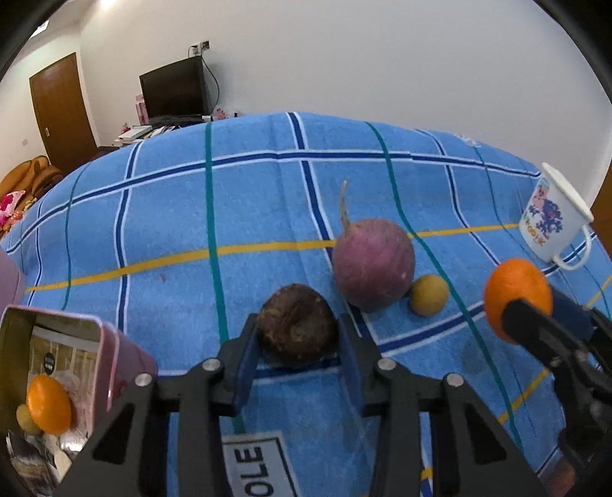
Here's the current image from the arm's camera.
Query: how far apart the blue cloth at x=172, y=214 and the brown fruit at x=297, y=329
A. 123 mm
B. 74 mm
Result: A.
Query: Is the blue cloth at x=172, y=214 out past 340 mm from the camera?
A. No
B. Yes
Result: A.
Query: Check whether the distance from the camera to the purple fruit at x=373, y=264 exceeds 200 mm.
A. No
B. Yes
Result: A.
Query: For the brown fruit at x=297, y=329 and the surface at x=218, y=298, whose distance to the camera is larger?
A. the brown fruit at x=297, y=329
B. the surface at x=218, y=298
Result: B.
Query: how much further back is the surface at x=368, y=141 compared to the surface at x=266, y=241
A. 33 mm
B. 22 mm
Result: A.
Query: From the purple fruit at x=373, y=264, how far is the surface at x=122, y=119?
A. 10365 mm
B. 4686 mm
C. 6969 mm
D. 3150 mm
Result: D.
